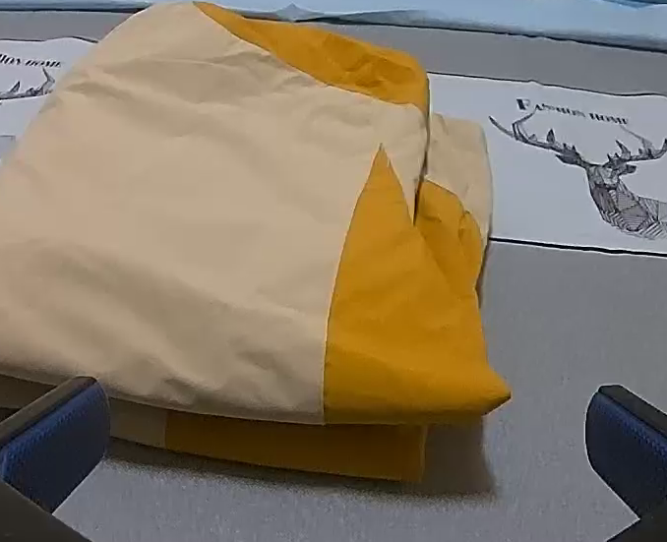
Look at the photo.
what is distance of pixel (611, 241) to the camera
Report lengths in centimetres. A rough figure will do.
53 centimetres.

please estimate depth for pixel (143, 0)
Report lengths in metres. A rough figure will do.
0.90 metres.

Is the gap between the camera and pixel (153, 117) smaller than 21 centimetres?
No.

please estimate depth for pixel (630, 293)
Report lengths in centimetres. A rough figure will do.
48 centimetres.

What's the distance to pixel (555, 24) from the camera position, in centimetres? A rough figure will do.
93 centimetres.

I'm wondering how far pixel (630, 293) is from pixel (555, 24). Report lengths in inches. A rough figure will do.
22 inches.

